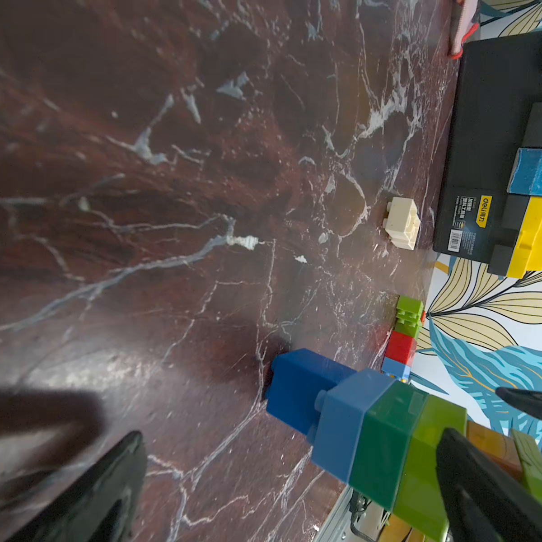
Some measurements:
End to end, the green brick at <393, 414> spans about 0.053 meters.
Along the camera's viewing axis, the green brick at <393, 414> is 0.132 meters out.
